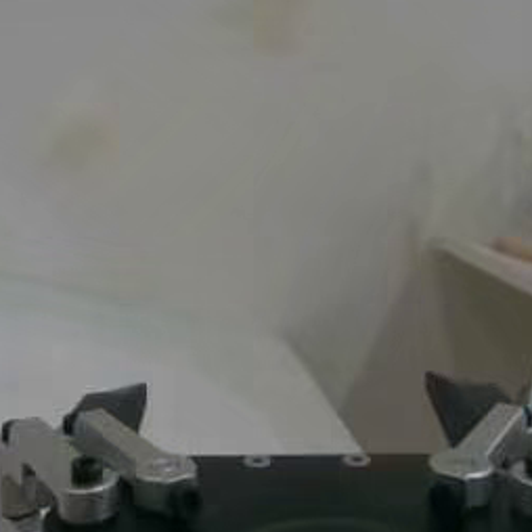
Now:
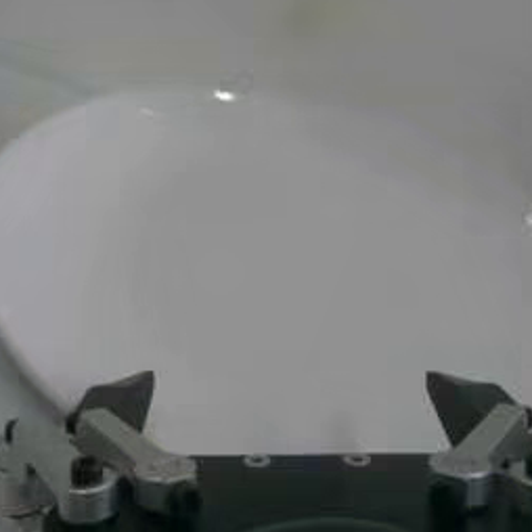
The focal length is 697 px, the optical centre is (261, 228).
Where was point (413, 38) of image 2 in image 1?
[168, 166]
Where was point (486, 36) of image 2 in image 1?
[234, 158]
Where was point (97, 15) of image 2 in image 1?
out of view
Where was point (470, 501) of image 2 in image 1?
on the gripper
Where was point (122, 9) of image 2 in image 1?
out of view
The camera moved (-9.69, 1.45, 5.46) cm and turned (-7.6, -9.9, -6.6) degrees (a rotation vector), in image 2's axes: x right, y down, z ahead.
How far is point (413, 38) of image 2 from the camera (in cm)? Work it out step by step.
In image 1: (168, 166)
Lens distortion: small
With the camera's turn undone = (168, 166) rotated by (7.6, 9.9, 6.6) degrees = (301, 68)
Disparity in x = 301 - 413 = -112 px
Pixels from centre = 301 - 261 = 40 px
Depth = (focal length * move right - pixels from centre * move ahead) / disparity = (697 * (-9.69) - 40 * 5.46) / (-112) = (-6753.93 - 218.4) / (-112) = -6972.33 / (-112) = 62.3 cm
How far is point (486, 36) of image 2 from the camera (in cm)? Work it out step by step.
In image 1: (234, 158)
Lens distortion: small
With the camera's turn undone = (234, 158) rotated by (7.6, 9.9, 6.6) degrees = (370, 66)
Disparity in x = 370 - 486 = -116 px
Pixels from centre = 370 - 261 = 109 px
Depth = (focal length * move right - pixels from centre * move ahead) / disparity = (697 * (-9.69) - 109 * 5.46) / (-116) = (-6753.93 - 595.14) / (-116) = -7349.07 / (-116) = 63.4 cm
